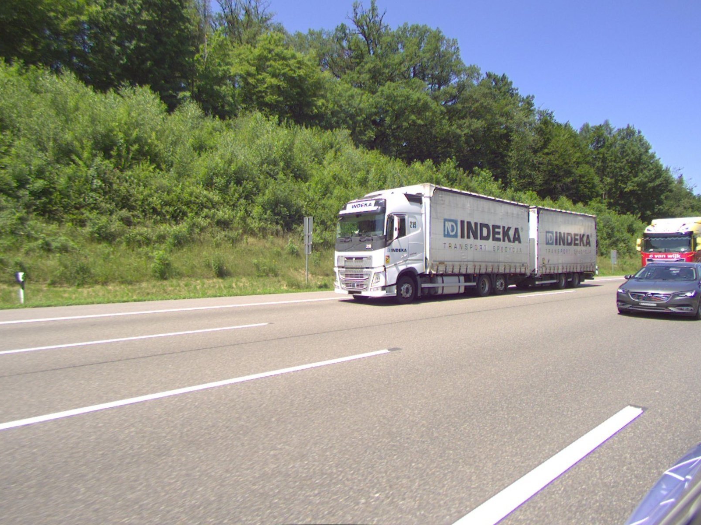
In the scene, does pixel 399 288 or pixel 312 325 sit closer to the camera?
pixel 312 325

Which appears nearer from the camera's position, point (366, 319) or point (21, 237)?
point (366, 319)

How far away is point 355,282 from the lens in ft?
49.5

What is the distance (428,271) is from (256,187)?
49.6 feet

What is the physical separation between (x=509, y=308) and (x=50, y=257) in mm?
16505

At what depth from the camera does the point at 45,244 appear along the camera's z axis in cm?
1645

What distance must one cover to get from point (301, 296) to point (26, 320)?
354 inches

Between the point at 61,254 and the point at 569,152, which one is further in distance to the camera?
the point at 569,152

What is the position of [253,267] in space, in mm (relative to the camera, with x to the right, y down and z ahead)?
(-4848, 222, 21405)

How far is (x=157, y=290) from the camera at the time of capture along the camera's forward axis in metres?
17.1

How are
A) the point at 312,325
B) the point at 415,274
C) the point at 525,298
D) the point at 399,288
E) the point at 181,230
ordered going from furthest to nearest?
the point at 181,230 > the point at 525,298 > the point at 415,274 > the point at 399,288 > the point at 312,325

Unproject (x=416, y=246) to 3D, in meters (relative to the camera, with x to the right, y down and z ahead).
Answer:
(2.23, -0.53, 14.89)

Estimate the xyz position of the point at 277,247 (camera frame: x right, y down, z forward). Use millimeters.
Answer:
(-4044, -797, 23775)

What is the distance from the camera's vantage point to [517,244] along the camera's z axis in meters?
19.6

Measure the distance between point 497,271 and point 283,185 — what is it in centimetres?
1365

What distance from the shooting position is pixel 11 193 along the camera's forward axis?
1706cm

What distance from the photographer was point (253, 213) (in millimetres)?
24821

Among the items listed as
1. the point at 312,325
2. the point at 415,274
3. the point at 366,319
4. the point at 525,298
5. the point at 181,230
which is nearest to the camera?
the point at 312,325

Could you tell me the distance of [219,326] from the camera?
9347 mm

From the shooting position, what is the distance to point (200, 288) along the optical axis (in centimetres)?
1824

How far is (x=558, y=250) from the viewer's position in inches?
885

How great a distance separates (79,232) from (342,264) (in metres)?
11.6

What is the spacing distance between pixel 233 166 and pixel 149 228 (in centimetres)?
745
